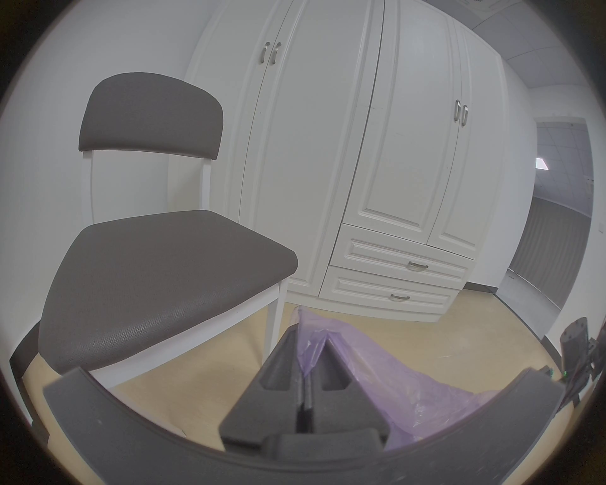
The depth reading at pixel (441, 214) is 22 inches.
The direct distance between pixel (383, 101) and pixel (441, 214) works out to 20 inches.
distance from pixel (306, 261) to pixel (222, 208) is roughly 16 inches
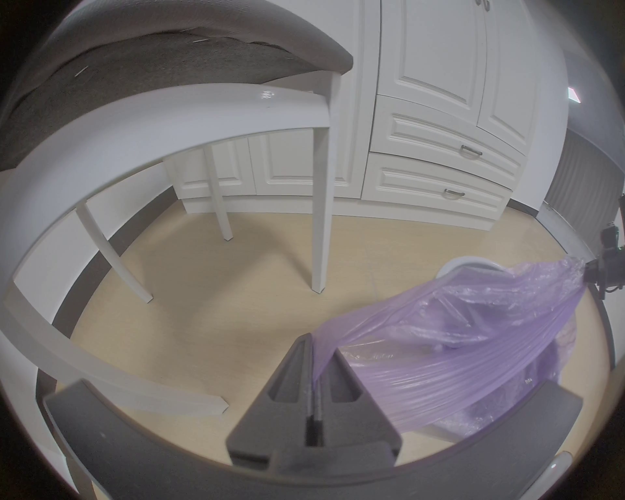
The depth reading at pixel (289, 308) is 15 inches.
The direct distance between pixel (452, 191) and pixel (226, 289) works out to 35 inches.
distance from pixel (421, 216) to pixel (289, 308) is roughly 26 inches
